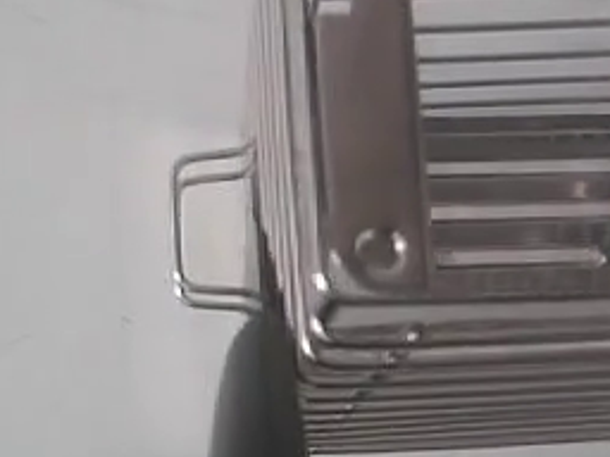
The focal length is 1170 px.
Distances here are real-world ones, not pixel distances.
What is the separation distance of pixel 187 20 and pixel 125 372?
0.373 ft

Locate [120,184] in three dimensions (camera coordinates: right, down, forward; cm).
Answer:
(-5.6, -1.3, 35.5)

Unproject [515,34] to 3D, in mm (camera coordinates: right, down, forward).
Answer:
(66, -61, 377)

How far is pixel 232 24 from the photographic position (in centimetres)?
37.3

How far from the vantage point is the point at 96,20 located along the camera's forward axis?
37.0 centimetres

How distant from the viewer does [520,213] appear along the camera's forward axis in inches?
14.08

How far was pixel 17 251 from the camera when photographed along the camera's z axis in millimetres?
346

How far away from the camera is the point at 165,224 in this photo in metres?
0.352

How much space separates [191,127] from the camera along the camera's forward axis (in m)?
0.362

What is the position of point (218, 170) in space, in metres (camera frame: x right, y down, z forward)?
(-0.027, -0.018, 0.358)

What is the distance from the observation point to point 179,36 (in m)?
0.370

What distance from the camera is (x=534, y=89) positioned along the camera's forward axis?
36.9 cm

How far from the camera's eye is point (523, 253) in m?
0.354
